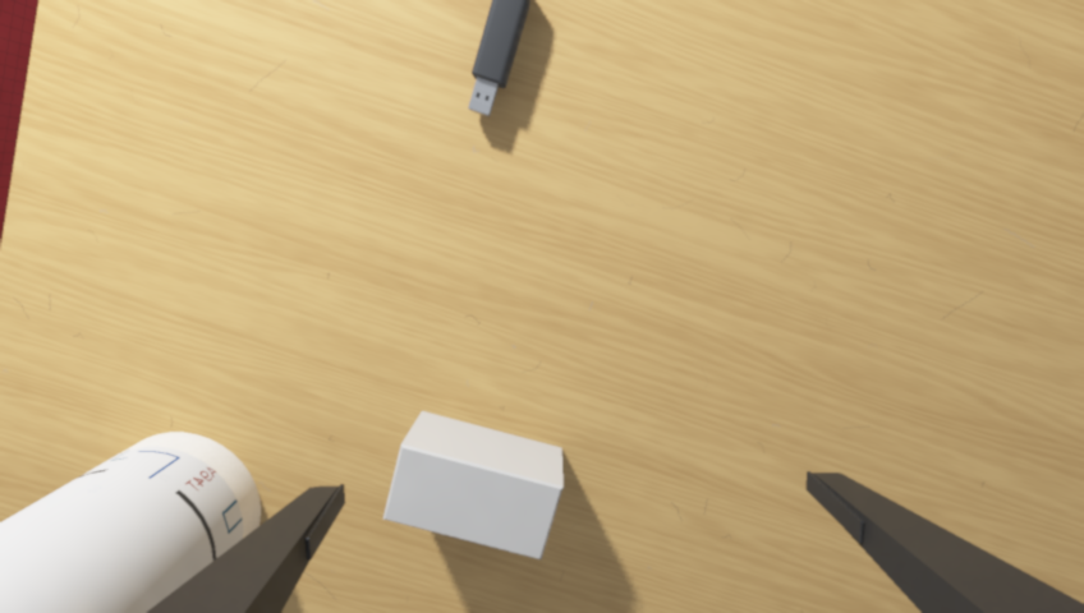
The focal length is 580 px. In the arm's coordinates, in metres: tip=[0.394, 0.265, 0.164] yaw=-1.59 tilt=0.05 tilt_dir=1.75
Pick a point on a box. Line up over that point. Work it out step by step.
Box: at (476, 484)
Going straight down, the gripper lands at: (565, 339)
Offset right in the picture ≈ -0.034 m
Offset up in the picture ≈ -0.047 m
Picture right, in the arm's axes = (cos(yaw), sin(yaw)) = (cos(-1.59), sin(-1.59)) = (-0.019, -1.000)
Picture up, in the arm's axes = (-sin(yaw), cos(yaw)) = (1.000, -0.019)
Move = offset right * picture right + offset up * picture up = -0.034 * (-0.019, -1.000) + (-0.047) * (1.000, -0.019) = (-0.046, 0.035) m
Goal = tip + move = (0.394, 0.265) + (-0.046, 0.035) = (0.348, 0.300) m
Distance to move = sqrt((-0.046)^2 + 0.035^2) = 0.058 m
Lined up before moving (within 0.02 m)? 0.058 >= 0.02, so no
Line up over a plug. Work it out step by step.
Plug: at (496, 51)
Going straight down, the gripper lands at: (565, 339)
Offset right in the picture ≈ -0.025 m
Offset up in the picture ≈ 0.110 m
Picture right, in the arm's axes = (cos(yaw), sin(yaw)) = (cos(-1.59), sin(-1.59)) = (-0.019, -1.000)
Picture up, in the arm's axes = (-sin(yaw), cos(yaw)) = (1.000, -0.019)
Move = offset right * picture right + offset up * picture up = -0.025 * (-0.019, -1.000) + 0.110 * (1.000, -0.019) = (0.110, 0.023) m
Goal = tip + move = (0.394, 0.265) + (0.110, 0.023) = (0.504, 0.288) m
Distance to move = sqrt(0.110^2 + 0.023^2) = 0.112 m
Lined up before moving (within 0.02 m)? 0.112 >= 0.02, so no
